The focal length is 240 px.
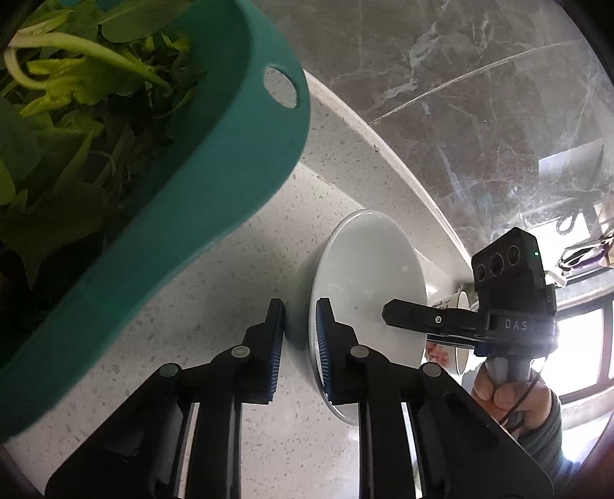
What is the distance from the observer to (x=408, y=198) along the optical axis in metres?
0.221

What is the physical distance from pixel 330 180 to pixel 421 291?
124mm

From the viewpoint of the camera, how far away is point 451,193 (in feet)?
0.768

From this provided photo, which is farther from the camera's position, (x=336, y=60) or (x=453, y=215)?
(x=453, y=215)

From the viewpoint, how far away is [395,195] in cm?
22.2

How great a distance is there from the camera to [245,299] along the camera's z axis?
13.4 centimetres

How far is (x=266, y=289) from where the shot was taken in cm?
14.5

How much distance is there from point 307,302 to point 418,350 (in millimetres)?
113

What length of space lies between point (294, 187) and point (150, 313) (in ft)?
0.435

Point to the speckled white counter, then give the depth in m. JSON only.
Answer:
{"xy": [215, 291], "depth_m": 0.123}

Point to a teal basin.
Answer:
(215,161)

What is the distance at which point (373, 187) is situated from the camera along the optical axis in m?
0.214

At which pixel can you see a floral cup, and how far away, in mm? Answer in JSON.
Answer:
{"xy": [445, 357], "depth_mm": 211}

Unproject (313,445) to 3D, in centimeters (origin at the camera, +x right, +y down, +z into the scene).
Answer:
(1.0, 15.1, 13.9)

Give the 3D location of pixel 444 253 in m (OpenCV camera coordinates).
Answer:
(0.225, 0.004, 0.323)

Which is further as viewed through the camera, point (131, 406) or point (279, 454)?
point (279, 454)

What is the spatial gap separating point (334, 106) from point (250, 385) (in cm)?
17.1

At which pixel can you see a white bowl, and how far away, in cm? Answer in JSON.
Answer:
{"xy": [368, 276], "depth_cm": 16.4}

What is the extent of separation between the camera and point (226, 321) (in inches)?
4.85

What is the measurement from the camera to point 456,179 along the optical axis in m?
0.214
